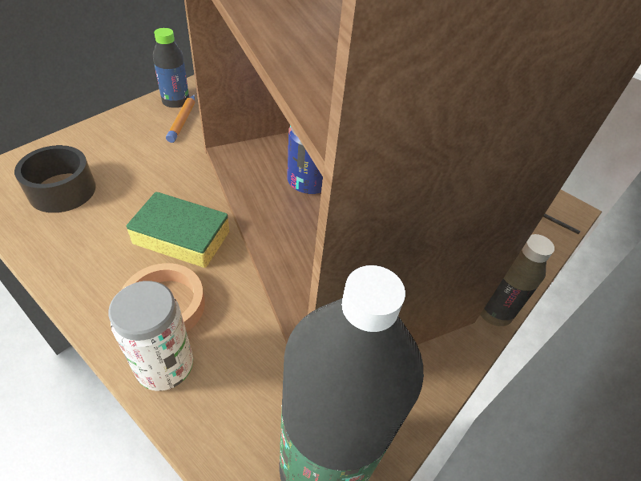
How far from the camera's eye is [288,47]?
14.90 inches

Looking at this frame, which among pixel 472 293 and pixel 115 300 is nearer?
pixel 115 300

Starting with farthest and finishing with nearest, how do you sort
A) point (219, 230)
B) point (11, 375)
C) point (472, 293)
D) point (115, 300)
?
point (11, 375), point (219, 230), point (472, 293), point (115, 300)

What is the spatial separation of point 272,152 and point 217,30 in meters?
0.204

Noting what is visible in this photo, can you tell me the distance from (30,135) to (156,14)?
1.212ft

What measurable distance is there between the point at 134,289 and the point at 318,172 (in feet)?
1.052

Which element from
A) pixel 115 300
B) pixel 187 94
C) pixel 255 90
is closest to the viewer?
pixel 115 300

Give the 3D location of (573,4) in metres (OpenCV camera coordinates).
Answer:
(0.141, -0.131, 0.257)

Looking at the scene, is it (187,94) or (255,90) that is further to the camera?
(187,94)

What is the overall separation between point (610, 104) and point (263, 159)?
509 mm

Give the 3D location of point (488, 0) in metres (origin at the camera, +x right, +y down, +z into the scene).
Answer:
(0.084, -0.120, 0.232)

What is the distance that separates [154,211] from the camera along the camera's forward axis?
622 millimetres

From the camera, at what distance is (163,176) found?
720 millimetres

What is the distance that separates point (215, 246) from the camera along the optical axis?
2.030ft

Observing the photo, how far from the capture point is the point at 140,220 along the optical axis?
2.001 feet

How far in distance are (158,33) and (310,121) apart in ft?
1.886

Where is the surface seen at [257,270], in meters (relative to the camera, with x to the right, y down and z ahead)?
(-0.082, 0.039, 0.604)

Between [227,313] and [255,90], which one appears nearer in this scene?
[227,313]

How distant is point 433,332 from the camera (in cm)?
55.4

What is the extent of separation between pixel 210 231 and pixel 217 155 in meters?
0.189

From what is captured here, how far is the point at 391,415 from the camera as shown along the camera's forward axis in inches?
10.33

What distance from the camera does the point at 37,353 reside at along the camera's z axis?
4.497ft

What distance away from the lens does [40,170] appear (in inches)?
26.77
